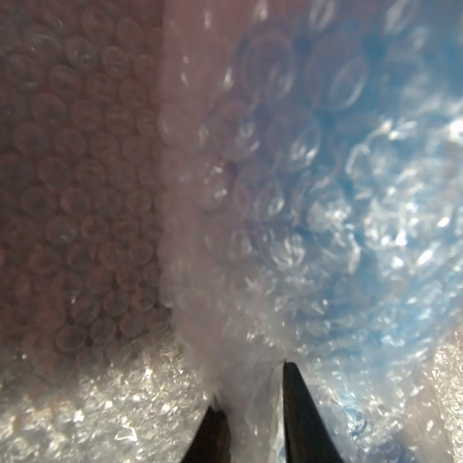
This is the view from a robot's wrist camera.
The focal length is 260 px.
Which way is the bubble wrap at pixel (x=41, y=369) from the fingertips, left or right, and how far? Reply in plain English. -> That's 81 mm to the left.
